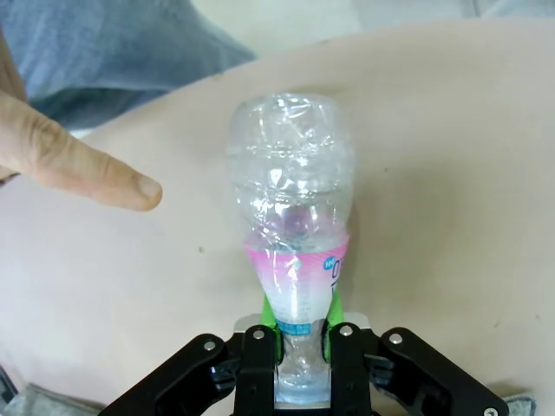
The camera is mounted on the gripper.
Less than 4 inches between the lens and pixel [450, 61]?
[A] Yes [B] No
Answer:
B
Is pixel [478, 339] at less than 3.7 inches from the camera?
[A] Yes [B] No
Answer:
B
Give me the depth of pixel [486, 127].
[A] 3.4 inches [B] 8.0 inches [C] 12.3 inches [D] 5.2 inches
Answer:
D
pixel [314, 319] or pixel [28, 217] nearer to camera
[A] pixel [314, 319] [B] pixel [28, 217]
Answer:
A
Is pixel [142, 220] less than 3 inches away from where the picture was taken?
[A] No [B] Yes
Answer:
A
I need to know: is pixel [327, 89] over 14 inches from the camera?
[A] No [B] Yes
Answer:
A
